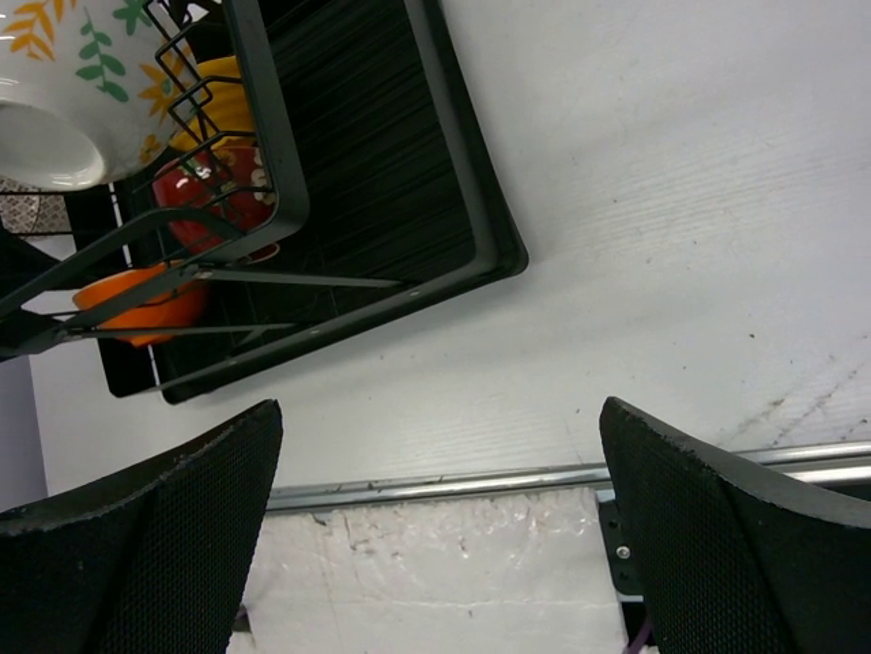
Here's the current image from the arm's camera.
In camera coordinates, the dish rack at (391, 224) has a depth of 45.7 centimeters.
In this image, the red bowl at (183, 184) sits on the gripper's left.
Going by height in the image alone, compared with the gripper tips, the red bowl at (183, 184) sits higher.
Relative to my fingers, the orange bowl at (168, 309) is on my left.
